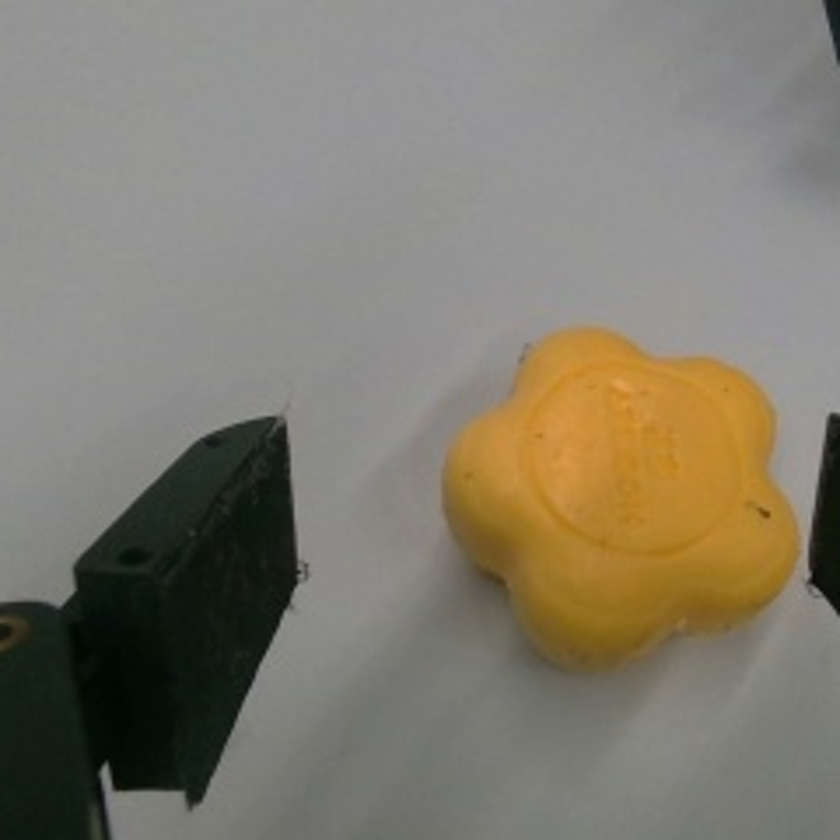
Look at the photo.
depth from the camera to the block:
0.13 m.
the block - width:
0.06 m.
